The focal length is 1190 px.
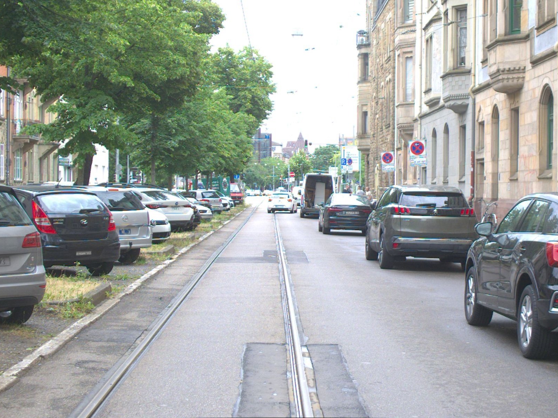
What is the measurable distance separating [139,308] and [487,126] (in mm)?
25973

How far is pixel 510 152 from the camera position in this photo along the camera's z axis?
1359 inches

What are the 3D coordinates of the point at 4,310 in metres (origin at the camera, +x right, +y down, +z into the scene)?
(-2.81, 1.04, 12.24)

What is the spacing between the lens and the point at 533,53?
102ft

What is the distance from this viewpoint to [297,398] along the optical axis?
28.3 ft

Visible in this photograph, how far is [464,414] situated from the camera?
7.99 metres

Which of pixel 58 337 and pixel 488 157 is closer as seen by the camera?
pixel 58 337

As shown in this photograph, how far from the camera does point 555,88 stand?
29214 millimetres

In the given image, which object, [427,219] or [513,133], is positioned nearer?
[427,219]

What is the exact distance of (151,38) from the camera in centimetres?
2699

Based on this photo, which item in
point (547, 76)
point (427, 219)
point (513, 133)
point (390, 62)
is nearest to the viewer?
point (427, 219)

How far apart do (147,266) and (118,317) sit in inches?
293

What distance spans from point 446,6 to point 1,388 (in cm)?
4189

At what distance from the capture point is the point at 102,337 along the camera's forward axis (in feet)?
39.1

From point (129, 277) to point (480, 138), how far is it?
2325 centimetres

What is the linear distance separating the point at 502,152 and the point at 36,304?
84.6 ft

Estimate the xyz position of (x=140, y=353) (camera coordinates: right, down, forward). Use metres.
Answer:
(-1.25, 1.30, 10.80)

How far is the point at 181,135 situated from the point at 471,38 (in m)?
11.4

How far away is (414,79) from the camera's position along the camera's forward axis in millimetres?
55782

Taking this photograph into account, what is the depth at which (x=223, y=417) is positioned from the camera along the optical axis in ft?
25.4

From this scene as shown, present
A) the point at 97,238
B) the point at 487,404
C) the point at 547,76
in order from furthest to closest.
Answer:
the point at 547,76
the point at 97,238
the point at 487,404

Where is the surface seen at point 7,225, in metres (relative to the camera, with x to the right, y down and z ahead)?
(-2.67, 0.16, 11.76)

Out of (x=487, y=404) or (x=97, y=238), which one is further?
(x=97, y=238)
